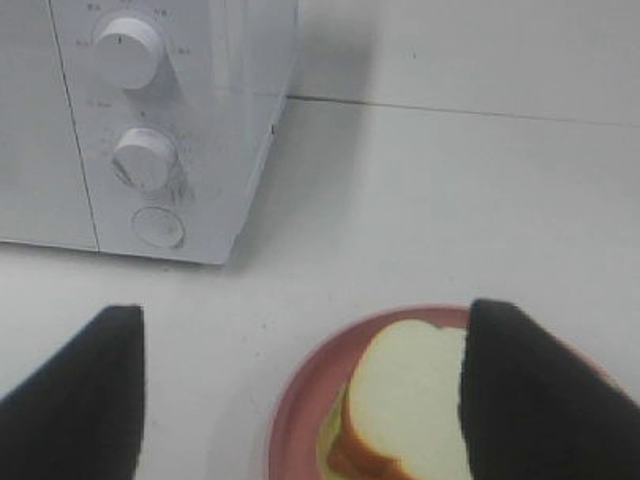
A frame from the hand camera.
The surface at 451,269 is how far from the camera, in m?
The camera is 0.570 m from the surface at 451,269.

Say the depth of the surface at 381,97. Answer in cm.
Approximately 74.2 cm.

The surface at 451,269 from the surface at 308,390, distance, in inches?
6.3 in

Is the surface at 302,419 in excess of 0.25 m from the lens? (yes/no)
Yes.

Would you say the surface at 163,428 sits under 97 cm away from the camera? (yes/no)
Yes.

